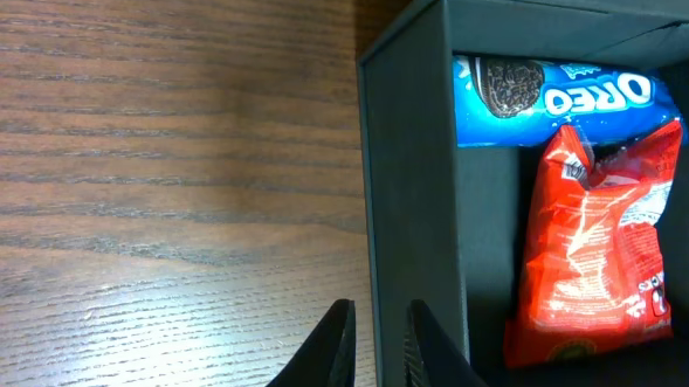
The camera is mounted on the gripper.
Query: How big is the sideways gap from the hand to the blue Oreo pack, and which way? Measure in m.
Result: 0.067 metres right
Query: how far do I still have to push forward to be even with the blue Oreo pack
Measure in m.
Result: 0.106 metres
